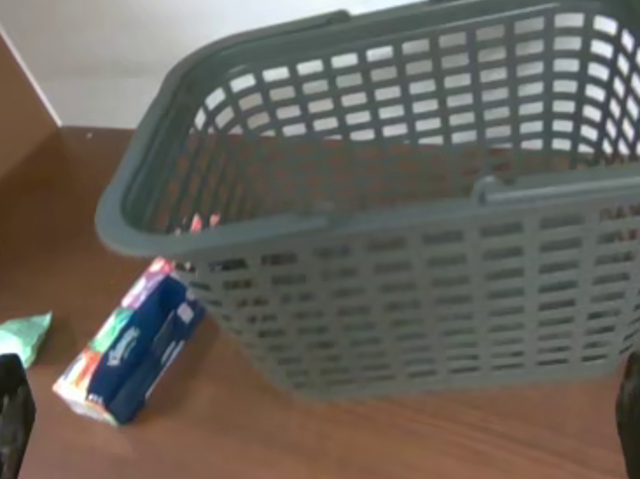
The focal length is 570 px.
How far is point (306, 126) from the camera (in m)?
0.63
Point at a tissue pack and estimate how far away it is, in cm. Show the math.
Pixel: (132, 352)
Edge pixels: (105, 322), (165, 370)
Apparent size = sqrt((165 - 105)^2 + (370 - 322)^2) = 77 px
True size ≈ 8.3 cm
Depth = focal length * true size / apparent size = 570 * 8.3 / 77 = 61.4 cm
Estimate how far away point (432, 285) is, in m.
0.39
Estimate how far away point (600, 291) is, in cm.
39.4
